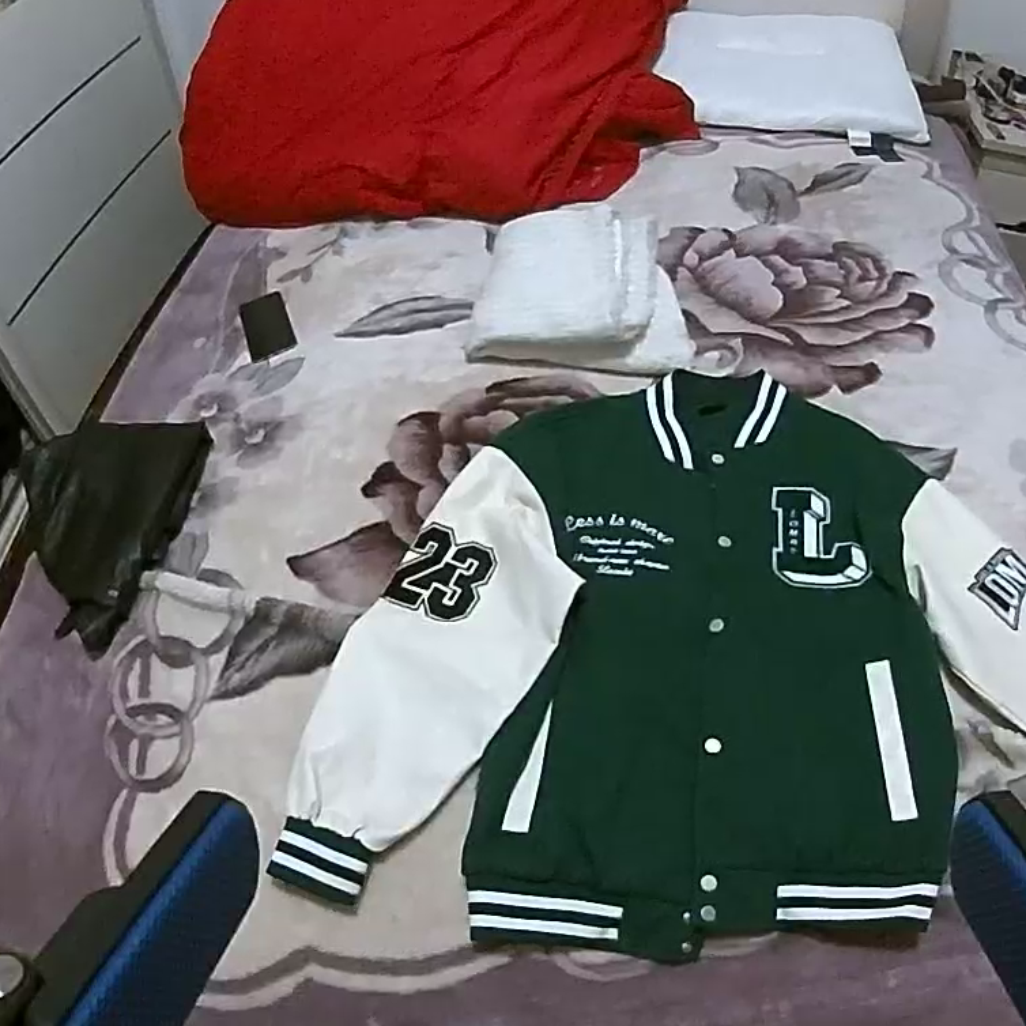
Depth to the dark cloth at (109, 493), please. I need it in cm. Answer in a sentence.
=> In camera coordinates, the dark cloth at (109, 493) has a depth of 91.9 cm.
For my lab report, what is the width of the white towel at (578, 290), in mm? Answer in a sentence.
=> The white towel at (578, 290) measures 268 mm across.
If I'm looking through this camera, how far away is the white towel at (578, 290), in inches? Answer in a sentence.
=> The camera sees the white towel at (578, 290) at a depth of 43.3 in.
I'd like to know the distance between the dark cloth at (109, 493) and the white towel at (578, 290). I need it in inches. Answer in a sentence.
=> The white towel at (578, 290) lies at a distance from the dark cloth at (109, 493) of about 26.6 in.
